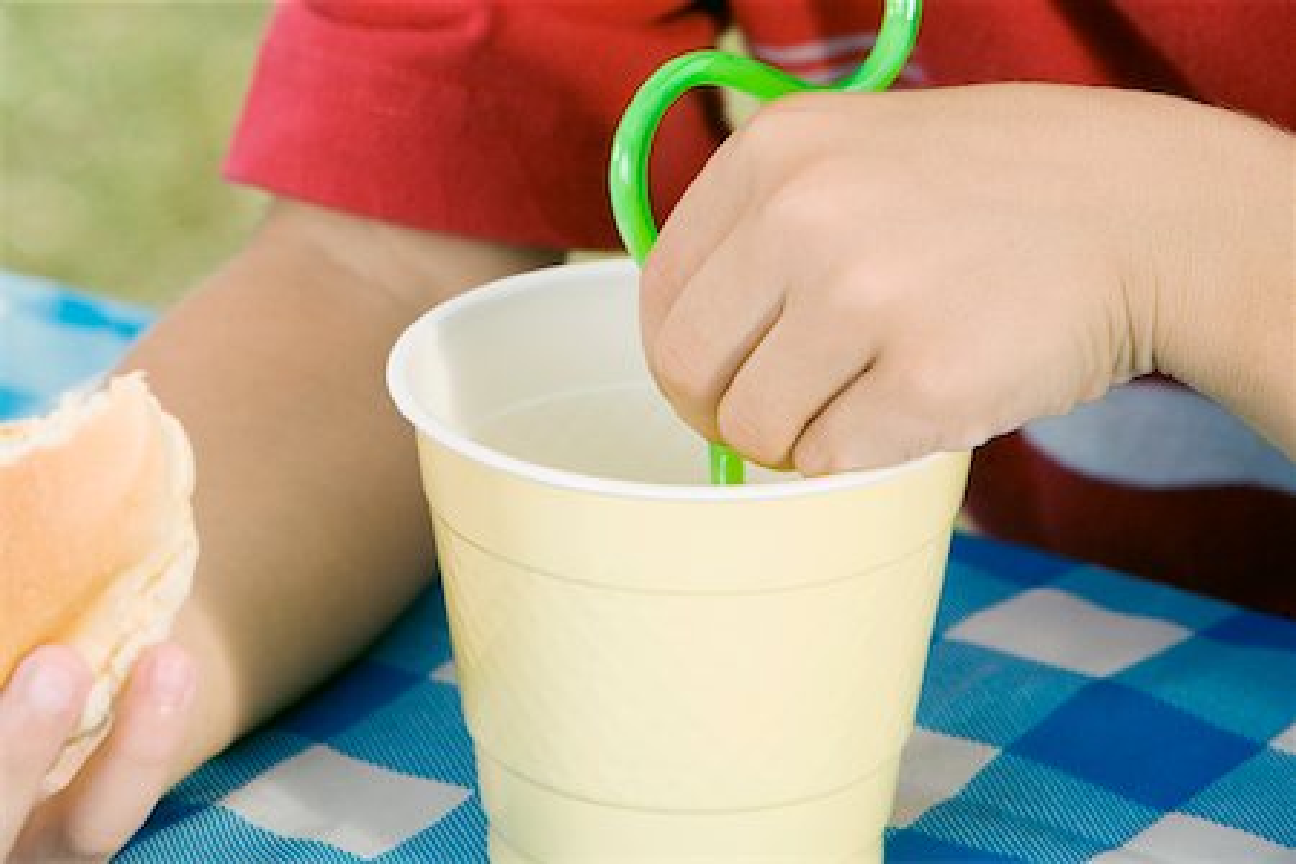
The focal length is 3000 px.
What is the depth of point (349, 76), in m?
0.639
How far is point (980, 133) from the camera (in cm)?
46.0
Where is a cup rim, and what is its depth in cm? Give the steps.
Location: (577, 479)
Edges: (393, 347), (946, 456)
Size in pixels = √((946 − 393)² + (456 − 347)²) = 564 px
Real size ≈ 8.8 cm
Distance from the camera = focal length × real size ÷ size in pixels = 3000 × 8.8 ÷ 564 = 46.8 cm
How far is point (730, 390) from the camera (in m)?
0.457
